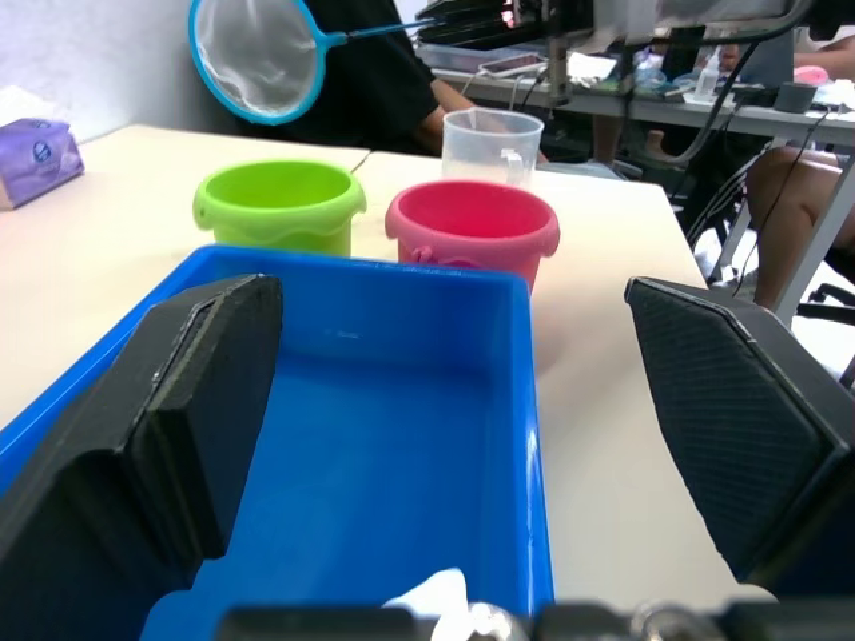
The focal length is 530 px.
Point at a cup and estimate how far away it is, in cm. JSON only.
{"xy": [490, 146], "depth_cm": 46.8}
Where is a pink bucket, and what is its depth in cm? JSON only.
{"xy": [461, 219], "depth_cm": 43.4}
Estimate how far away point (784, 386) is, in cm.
6.1
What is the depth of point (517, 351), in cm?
25.2
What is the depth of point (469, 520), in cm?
24.6
